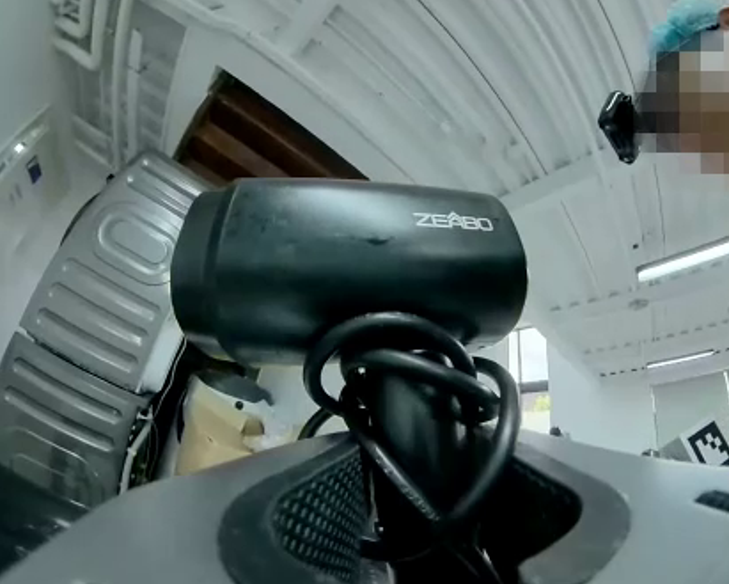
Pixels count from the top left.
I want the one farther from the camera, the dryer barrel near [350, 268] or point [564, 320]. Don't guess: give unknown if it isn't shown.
Point [564, 320]

